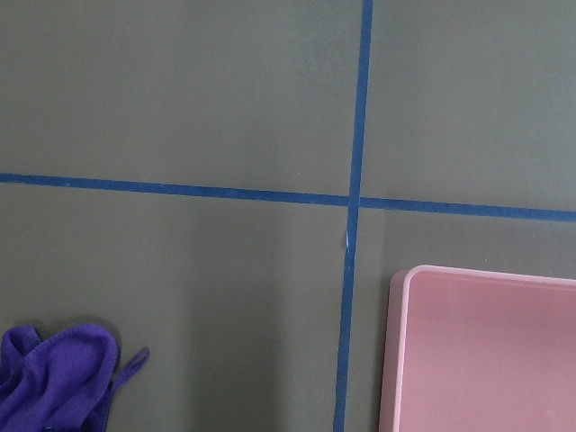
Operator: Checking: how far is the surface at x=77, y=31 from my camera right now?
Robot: 43.5 centimetres
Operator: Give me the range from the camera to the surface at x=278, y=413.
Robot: 39.4 centimetres
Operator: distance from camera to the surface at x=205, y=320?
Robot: 40.5 centimetres
